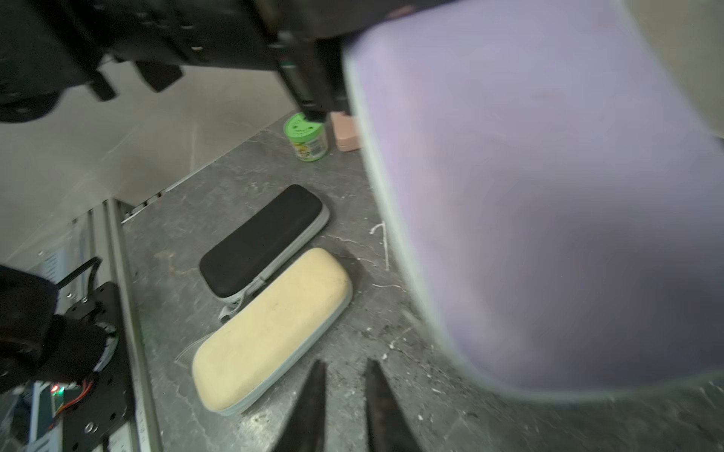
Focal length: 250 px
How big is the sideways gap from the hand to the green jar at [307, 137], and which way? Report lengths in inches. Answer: 2.7 in left or so.
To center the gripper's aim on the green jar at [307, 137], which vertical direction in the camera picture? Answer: Nudge it up.
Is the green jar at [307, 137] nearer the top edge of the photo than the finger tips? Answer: Yes.
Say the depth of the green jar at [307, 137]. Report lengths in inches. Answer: That's 15.8 in.
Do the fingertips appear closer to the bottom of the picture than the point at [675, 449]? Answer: No.
